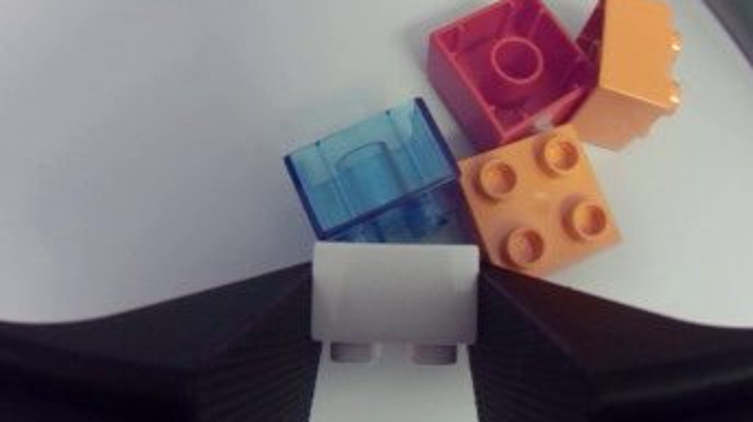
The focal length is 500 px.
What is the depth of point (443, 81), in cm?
12.9
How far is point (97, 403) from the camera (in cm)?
3.4
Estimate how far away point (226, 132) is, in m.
0.135
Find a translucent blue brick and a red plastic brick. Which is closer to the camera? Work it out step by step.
Translucent blue brick: at (373, 176), depth ~ 10.2 cm
Red plastic brick: at (511, 68), depth ~ 12.5 cm
Comparison: 10.2 < 12.5
Closer: translucent blue brick
